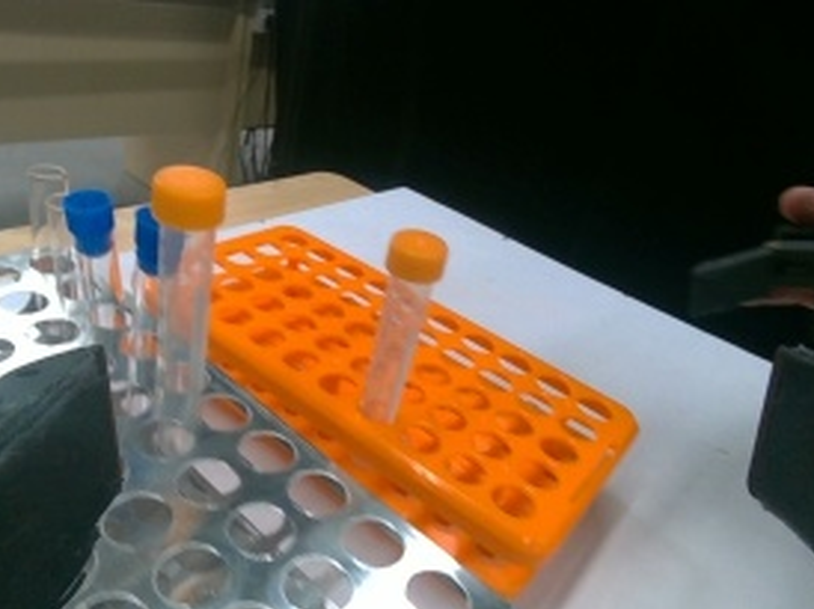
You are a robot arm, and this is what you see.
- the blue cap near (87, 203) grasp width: 1.5cm
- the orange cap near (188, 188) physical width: 1.9cm
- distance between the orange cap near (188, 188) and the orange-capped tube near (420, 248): 8.2cm
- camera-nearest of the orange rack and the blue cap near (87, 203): the blue cap
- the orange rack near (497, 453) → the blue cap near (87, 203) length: 18.7cm
